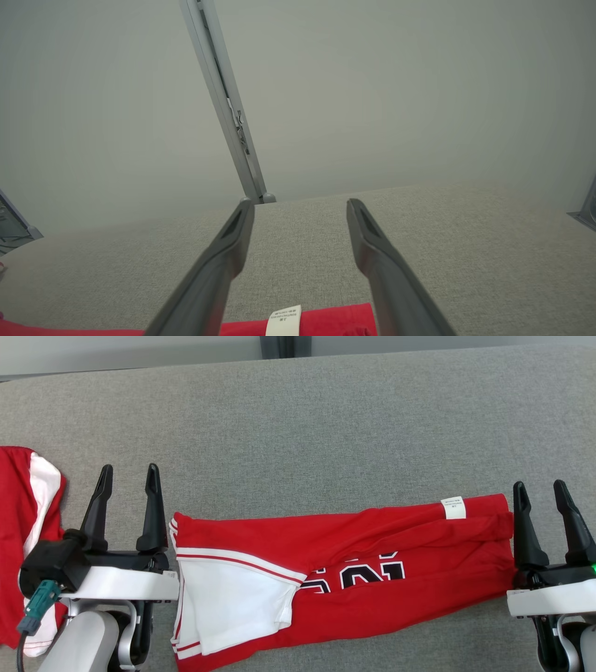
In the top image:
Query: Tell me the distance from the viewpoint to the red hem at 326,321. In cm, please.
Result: 18.2 centimetres
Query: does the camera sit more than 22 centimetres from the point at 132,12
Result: Yep
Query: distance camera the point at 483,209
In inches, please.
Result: 12.2 inches
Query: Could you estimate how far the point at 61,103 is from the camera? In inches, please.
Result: 25.7 inches
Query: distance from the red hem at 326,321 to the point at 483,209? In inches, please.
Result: 10.8 inches
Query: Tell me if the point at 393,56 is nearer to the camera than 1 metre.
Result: Yep
